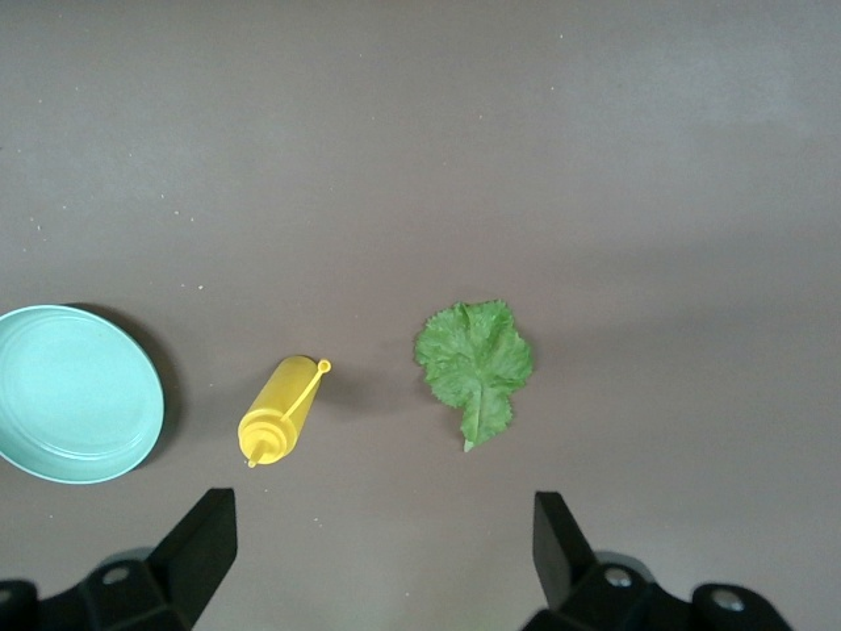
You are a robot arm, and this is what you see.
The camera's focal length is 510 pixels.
[request] Coming at the crinkled green lettuce leaf from the side opposite the gripper: is that from the left or right in the image?
[reply] Right
[request] If a tool must reach the crinkled green lettuce leaf from the side facing the yellow squeeze bottle at (x=272, y=421), is that left or right, from the camera's view?
[reply] Left
